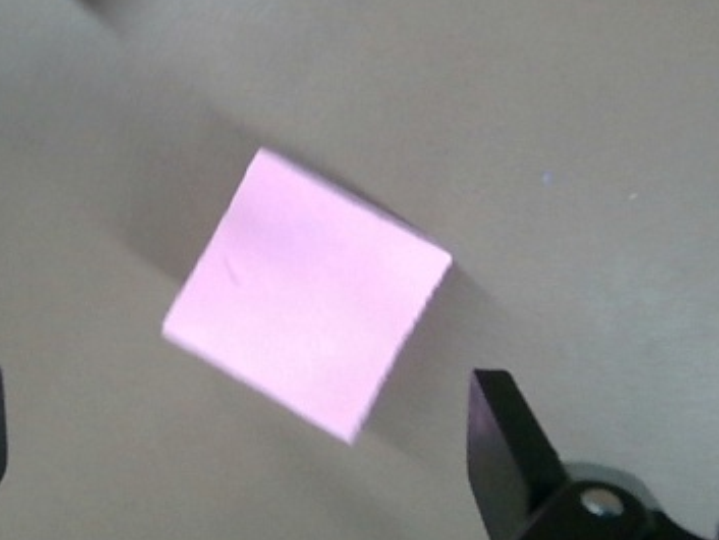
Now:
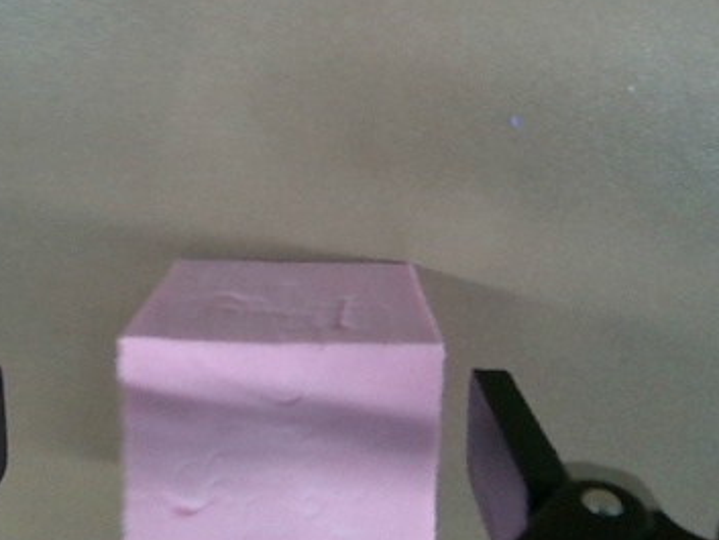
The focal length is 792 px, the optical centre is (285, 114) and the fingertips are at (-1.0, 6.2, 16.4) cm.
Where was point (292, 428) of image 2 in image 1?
[331, 263]
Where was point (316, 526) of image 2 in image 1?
[315, 334]
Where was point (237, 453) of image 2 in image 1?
[288, 261]
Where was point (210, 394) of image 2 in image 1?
[293, 216]
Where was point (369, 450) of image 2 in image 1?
[372, 300]
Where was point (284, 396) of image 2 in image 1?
[336, 240]
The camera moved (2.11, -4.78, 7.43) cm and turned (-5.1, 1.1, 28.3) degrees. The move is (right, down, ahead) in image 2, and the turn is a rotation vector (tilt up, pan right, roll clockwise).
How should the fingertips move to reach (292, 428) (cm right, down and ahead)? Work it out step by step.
Same point in image 1: (331, 263)
Lens distortion: small
Corrected for the turn = (331, 263) rotated by (5.1, -1.1, -28.3) degrees = (363, 158)
Disparity in y = 158 - 428 = -270 px
Pixels from centre = 158 - 114 = 44 px
Depth = (focal length * move down - pixels from centre * move ahead) / disparity = (792 * (-4.78) - 44 * 7.43) / (-270) = (-3785.76 - 326.92) / (-270) = -4112.68 / (-270) = 15.2 cm
Right of the camera = (x - centre x) * depth / focal length = (292 - 285) * 15.2 / 792 = 0.1 cm
Down from the camera = (y - centre y) * depth / focal length = (428 - 114) * 15.2 / 792 = 6.0 cm
From the fingertips = (right, down, depth) - fingertips = (0.1, 6.0, 15.2) - (-1.0, 6.2, 16.4) = (1.1, -0.2, -1.2) cm
Would the fingertips close on that exact spot? yes
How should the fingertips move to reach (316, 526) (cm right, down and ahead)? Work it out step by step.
Same point in image 1: (315, 334)
Lens distortion: small
Corrected for the turn = (315, 334) rotated by (5.1, -1.1, -28.3) degrees = (382, 226)
Disparity in y = 226 - 526 = -300 px
Pixels from centre = 226 - 114 = 112 px
Depth = (focal length * move down - pixels from centre * move ahead) / disparity = (792 * (-4.78) - 112 * 7.43) / (-300) = (-3785.76 - 832.16) / (-300) = -4617.92 / (-300) = 15.4 cm
Right of the camera = (x - centre x) * depth / focal length = (316 - 285) * 15.4 / 792 = 0.6 cm
Down from the camera = (y - centre y) * depth / focal length = (526 - 114) * 15.4 / 792 = 8.0 cm
From the fingertips = (right, down, depth) - fingertips = (0.6, 8.0, 15.4) - (-1.0, 6.2, 16.4) = (1.6, 1.8, -1.0) cm
Would the fingertips close on that exact spot? maybe
